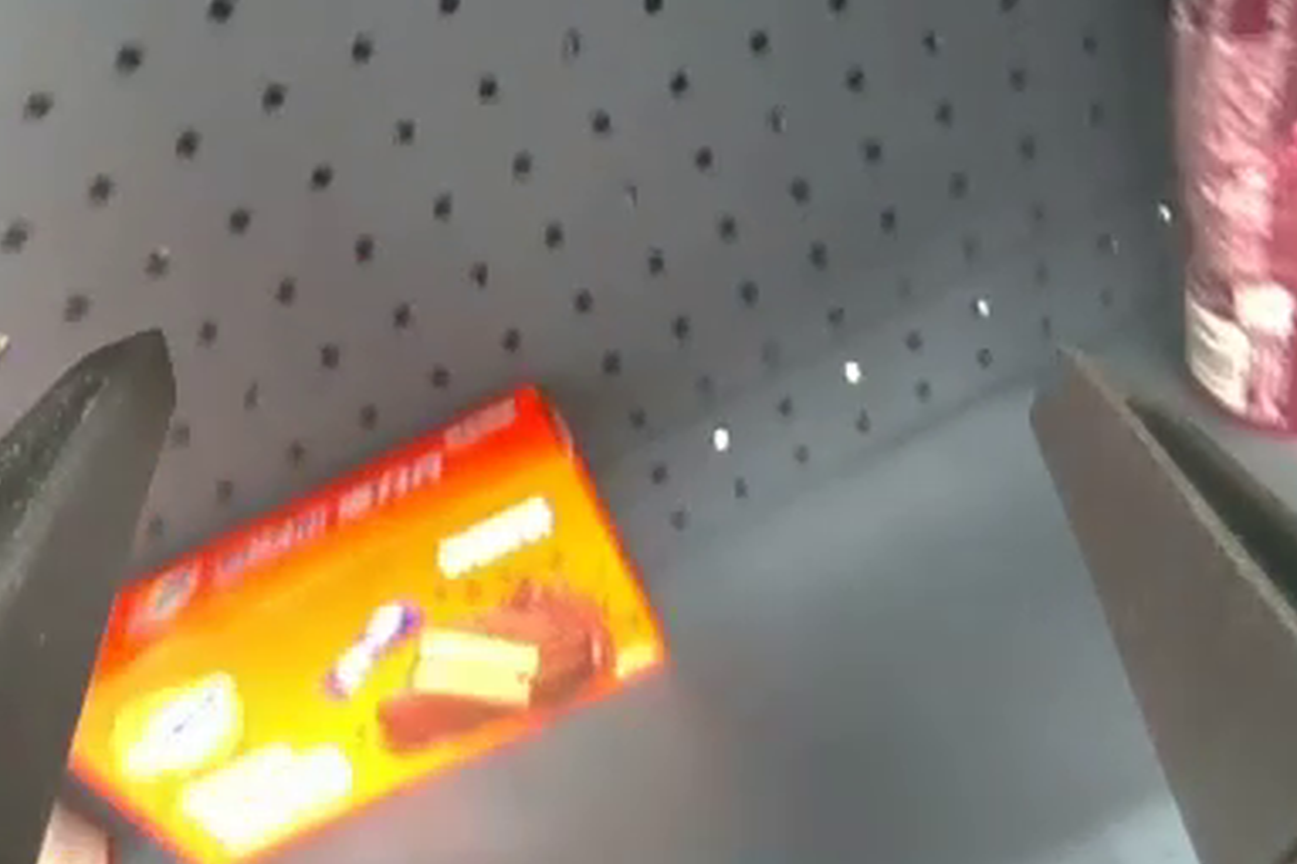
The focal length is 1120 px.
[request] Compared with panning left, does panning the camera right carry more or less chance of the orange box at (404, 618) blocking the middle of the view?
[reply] Less.
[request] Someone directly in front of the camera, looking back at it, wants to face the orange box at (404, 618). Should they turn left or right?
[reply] Right.
